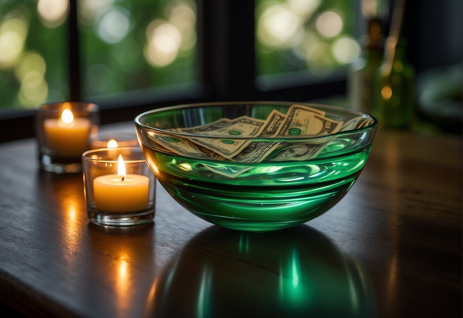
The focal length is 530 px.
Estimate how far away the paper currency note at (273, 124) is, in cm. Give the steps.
Opposite edges: (279, 111), (263, 137)
True size ≈ 4.2 cm
Apparent size = sqrt((279 - 263)^2 + (137 - 111)^2) = 31 px
Depth = focal length * true size / apparent size = 530 * 4.2 / 31 = 71.8 cm
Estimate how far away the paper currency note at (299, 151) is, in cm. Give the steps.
Opposite edges: (265, 160), (332, 139)
True size ≈ 7.6 cm
Apparent size = sqrt((332 - 265)^2 + (160 - 139)^2) = 70 px
Depth = focal length * true size / apparent size = 530 * 7.6 / 70 = 57.5 cm
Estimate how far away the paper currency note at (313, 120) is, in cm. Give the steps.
Opposite edges: (283, 121), (343, 121)
True size ≈ 8.1 cm
Apparent size = 343 - 283 = 60 px
Depth = focal length * true size / apparent size = 530 * 8.1 / 60 = 71.5 cm
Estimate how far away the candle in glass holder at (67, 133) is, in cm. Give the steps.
Opposite edges: (67, 102), (67, 172)
True size ≈ 12.2 cm
Apparent size = 172 - 102 = 70 px
Depth = focal length * true size / apparent size = 530 * 12.2 / 70 = 92.4 cm
